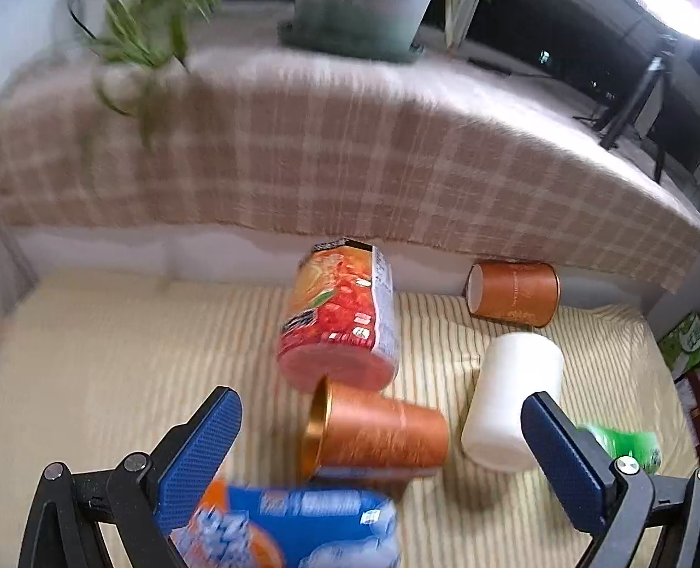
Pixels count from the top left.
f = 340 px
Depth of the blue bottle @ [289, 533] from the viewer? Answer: 5.4 inches
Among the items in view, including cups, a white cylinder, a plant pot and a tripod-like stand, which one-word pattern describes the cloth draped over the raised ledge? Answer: Plaid
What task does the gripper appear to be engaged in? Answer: Picking up tabletop items
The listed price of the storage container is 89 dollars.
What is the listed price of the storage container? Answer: The listed price of the storage container is 89 dollars.
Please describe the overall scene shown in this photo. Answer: An open black gripper with blue pads faces several containers lying or standing on a striped, cream-coloured cloth. Among them are copper-coloured cups, a white cylinder, a red container with a printed label, and a blue and orange item. Behind them is a raised ledge draped in a plaid cloth, with a potted plant on top.
